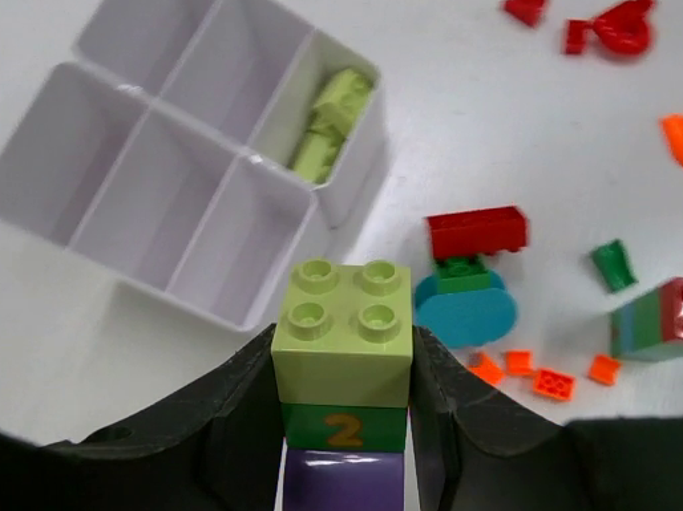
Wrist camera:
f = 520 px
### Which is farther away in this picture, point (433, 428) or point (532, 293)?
Point (532, 293).

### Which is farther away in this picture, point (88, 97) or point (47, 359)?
Point (47, 359).

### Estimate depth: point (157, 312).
15.2 in.

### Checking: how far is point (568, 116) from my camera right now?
15.2 in.

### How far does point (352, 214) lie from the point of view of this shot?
15.2 in.

